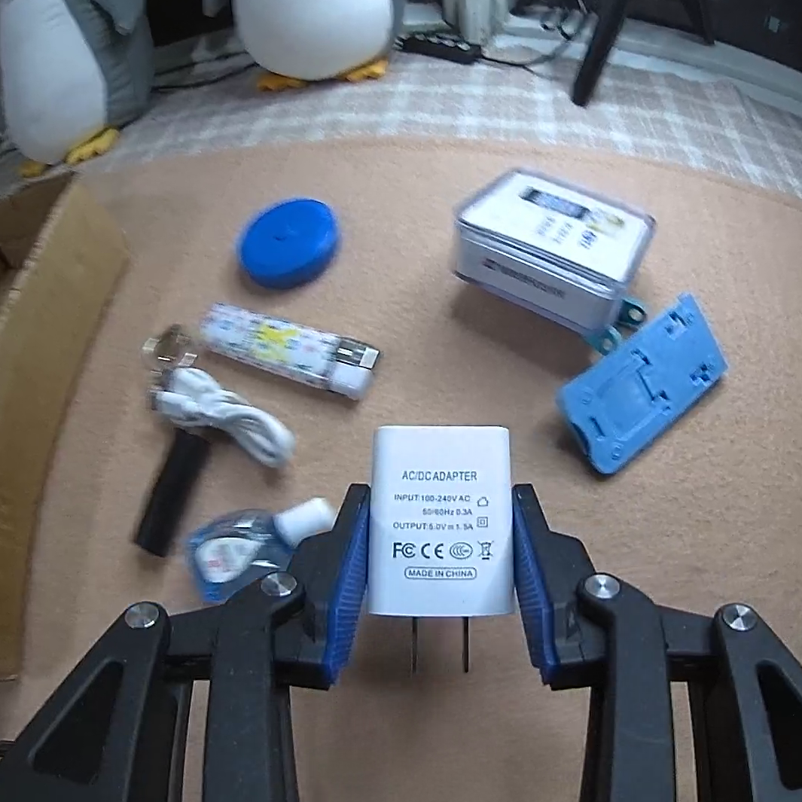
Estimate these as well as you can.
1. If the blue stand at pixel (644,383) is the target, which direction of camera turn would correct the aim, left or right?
Right
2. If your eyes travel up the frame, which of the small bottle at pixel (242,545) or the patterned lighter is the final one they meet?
The patterned lighter
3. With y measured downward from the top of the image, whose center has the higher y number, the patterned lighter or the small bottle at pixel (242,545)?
The small bottle
